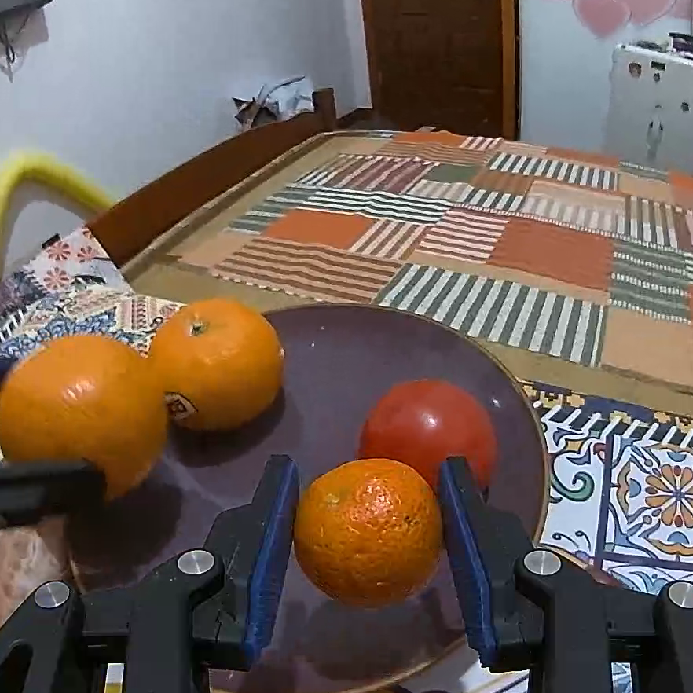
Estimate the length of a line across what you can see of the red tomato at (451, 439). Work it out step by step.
Physical size ~ 4.4 cm
Edges: (373, 408), (495, 457)
Size in pixels = sqrt((495 - 373)**2 + (457 - 408)**2) = 131 px
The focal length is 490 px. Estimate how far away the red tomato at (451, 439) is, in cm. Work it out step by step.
Distance from the camera = focal length * physical size / size in pixels = 490 * 4.4 / 131 = 16.5 cm
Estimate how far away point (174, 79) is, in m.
1.438
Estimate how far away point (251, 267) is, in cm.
73.3
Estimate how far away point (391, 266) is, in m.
0.687
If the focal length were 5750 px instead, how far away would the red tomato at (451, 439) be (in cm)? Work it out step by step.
Distance from the camera = focal length * physical size / size in pixels = 5750 * 4.4 / 131 = 193.1 cm
